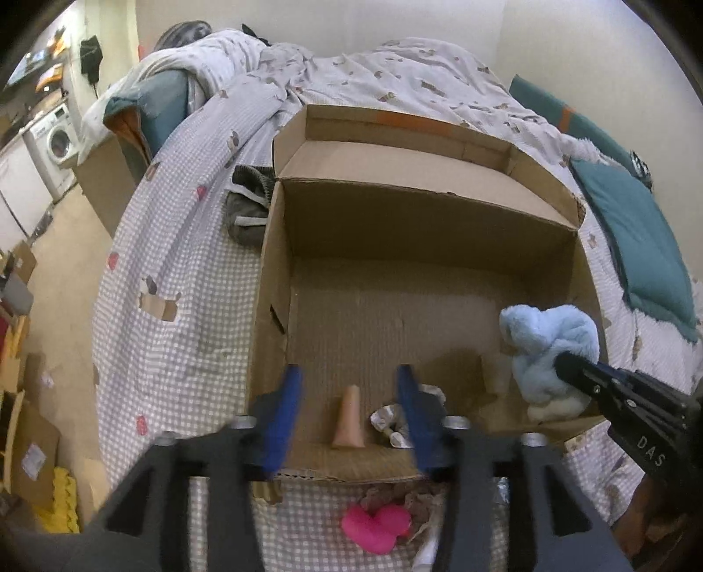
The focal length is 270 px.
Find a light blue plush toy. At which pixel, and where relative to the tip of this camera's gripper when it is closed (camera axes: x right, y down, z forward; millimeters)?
(549, 348), offset (130, -3, 7)

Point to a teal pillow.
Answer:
(637,247)

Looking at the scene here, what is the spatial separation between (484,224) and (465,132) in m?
0.185

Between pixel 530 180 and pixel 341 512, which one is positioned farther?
pixel 530 180

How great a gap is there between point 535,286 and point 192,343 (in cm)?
37.3

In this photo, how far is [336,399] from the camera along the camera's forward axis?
0.215m

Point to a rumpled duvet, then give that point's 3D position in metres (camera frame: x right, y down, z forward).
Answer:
(352,75), at (0.013, -0.801, 0.727)

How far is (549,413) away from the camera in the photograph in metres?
0.138

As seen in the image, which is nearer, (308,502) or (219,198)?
(308,502)

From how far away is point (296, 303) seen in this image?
24.4cm

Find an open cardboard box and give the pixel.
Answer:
(422, 220)

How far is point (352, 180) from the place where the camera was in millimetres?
172

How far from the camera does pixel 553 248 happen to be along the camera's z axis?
21.8 cm

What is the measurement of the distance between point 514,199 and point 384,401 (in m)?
0.216

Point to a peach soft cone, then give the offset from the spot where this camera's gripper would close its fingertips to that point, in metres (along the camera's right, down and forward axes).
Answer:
[348, 416], offset (0.000, 0.059, 0.073)

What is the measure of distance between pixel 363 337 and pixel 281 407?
0.513ft

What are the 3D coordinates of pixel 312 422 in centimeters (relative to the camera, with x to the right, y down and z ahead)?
(-3.0, 10.1, 20.6)

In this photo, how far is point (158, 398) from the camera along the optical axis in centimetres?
19.7

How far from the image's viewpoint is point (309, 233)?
0.727 ft

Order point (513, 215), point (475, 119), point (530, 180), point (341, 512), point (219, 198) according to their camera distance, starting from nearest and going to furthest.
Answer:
1. point (341, 512)
2. point (513, 215)
3. point (530, 180)
4. point (219, 198)
5. point (475, 119)

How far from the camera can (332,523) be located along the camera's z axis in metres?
0.158

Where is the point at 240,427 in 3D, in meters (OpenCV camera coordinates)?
(-0.034, 0.040, 0.074)

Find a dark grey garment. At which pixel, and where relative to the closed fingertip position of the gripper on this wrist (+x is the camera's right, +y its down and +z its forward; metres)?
(248, 207), offset (-0.120, -0.146, 0.169)
